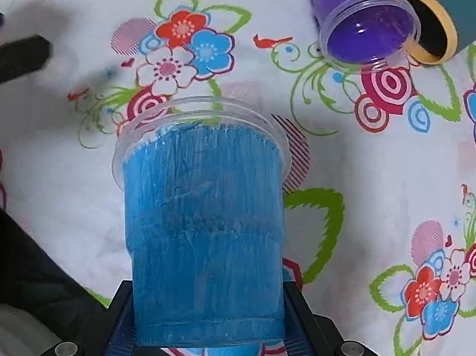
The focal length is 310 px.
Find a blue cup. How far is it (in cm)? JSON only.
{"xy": [200, 170], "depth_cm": 9.8}
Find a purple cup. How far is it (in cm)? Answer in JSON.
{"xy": [364, 23], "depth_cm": 19.5}
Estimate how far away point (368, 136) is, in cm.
20.1
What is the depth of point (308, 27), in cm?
20.9
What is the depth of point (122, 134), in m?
0.202
